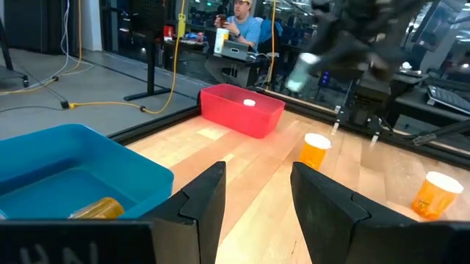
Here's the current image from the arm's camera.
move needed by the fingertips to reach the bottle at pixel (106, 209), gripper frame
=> 0.137 m left, 0.091 m down, 0.093 m forward
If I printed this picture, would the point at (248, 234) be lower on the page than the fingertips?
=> yes
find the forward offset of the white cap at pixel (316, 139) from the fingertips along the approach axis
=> 0.302 m
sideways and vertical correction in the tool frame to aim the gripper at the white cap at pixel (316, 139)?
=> 0.131 m right, 0.099 m down
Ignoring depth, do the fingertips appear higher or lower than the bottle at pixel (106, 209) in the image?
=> higher
